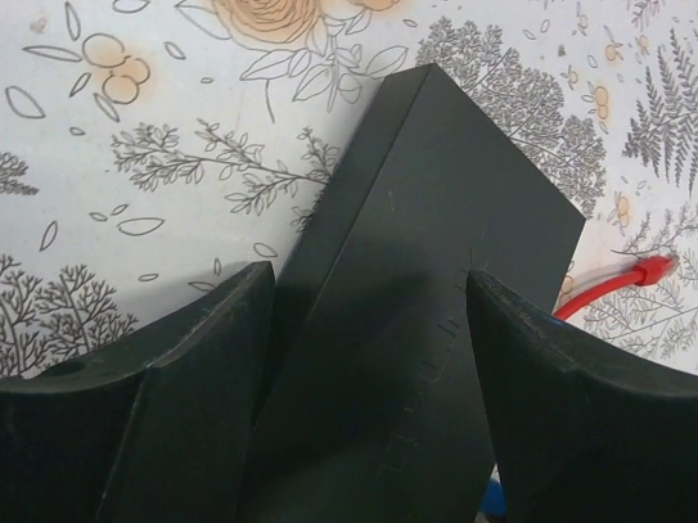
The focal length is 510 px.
distance left right from fingers to the matte black switch box at [372, 433]? Answer: 0.001 meters to the right
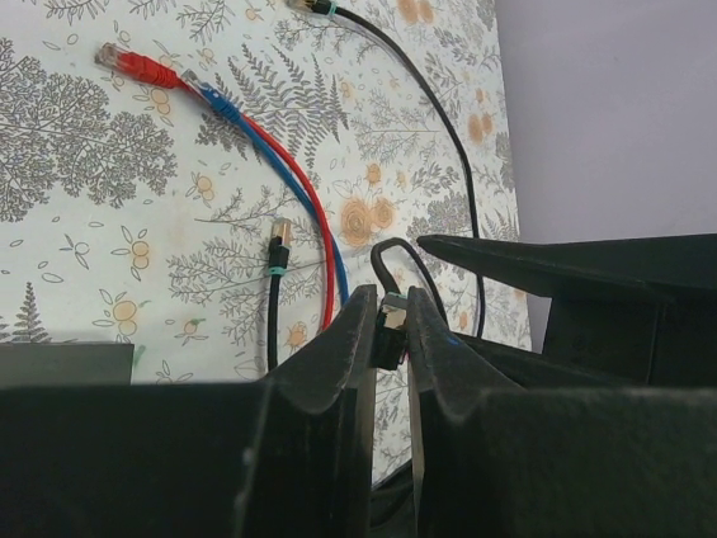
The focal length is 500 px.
distance left right from fingers to the red plug at [133, 65]? Answer: 0.152 meters to the left
